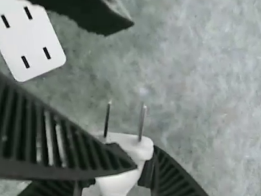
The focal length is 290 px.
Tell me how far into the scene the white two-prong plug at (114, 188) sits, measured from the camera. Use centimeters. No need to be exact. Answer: 11
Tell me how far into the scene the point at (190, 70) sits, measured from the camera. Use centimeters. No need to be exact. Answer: 21
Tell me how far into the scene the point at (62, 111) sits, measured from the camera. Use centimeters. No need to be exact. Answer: 18
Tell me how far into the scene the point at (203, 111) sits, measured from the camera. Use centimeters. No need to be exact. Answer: 22
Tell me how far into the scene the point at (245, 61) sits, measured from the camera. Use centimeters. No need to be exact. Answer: 23
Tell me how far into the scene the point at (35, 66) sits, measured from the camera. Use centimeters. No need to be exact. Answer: 16
